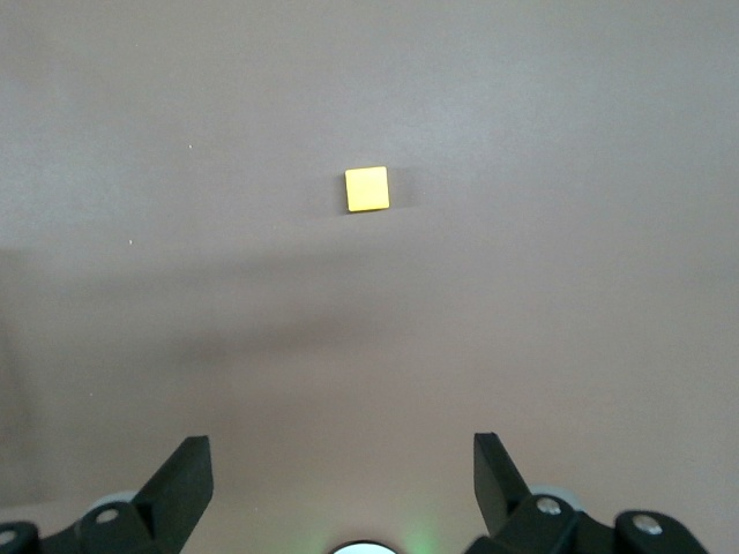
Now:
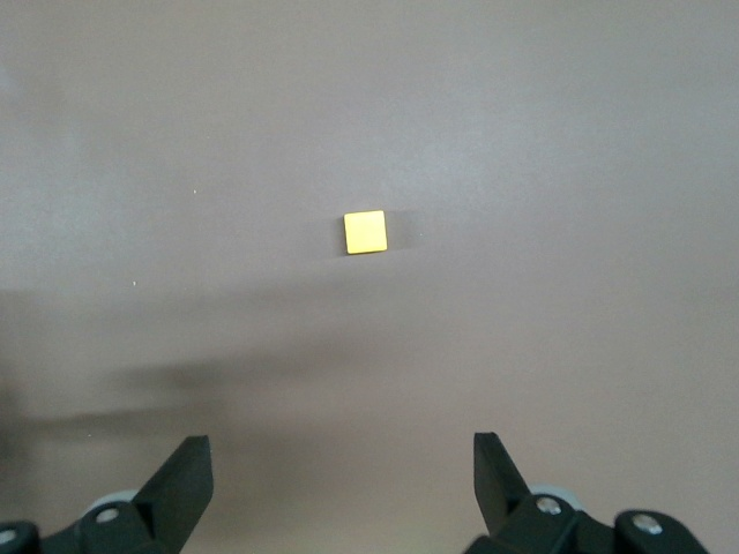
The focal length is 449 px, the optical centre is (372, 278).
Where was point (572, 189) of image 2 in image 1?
[580, 146]
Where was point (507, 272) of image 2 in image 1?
[511, 232]
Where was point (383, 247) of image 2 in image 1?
[386, 205]
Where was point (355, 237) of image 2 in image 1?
[356, 194]
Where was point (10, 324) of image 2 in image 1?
[6, 283]
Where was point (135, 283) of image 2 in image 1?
[132, 241]
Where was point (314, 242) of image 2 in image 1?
[314, 200]
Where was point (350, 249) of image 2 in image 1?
[351, 207]
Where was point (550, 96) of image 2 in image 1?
[561, 46]
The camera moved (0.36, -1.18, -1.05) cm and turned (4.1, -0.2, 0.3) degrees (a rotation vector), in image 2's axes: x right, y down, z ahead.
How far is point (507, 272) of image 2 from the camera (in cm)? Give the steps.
Match in image 1: (511, 232)
Lens distortion: small
Corrected for the turn = (511, 232) rotated by (-4.1, 0.2, -0.3) degrees = (512, 264)
Parallax in y = 264 - 272 = -8 px, too small to triangulate
Estimated depth ≈ 62.0 cm
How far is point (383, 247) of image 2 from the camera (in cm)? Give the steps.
Match in image 1: (386, 205)
Lens distortion: small
Corrected for the turn = (386, 205) rotated by (-4.1, 0.2, -0.3) degrees = (387, 238)
Parallax in y = 238 - 247 = -9 px, too small to triangulate
Estimated depth ≈ 57.6 cm
